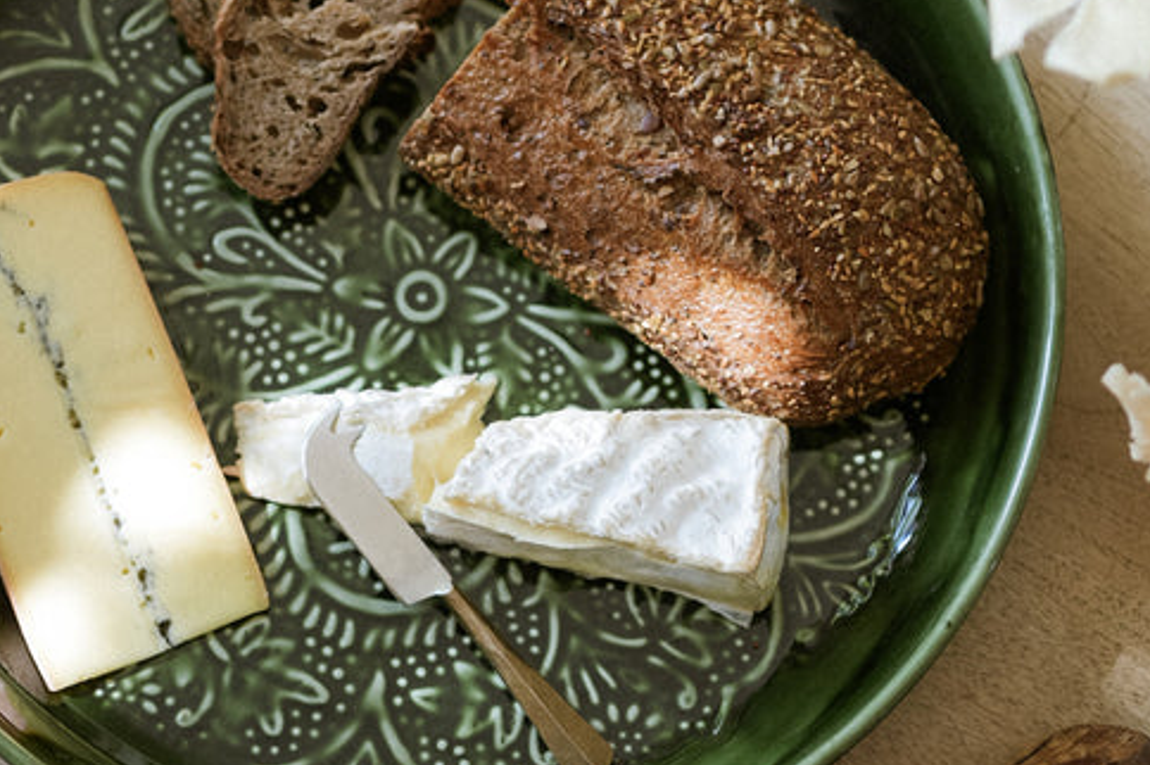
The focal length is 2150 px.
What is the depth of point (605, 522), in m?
0.91
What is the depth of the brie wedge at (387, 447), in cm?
92.6
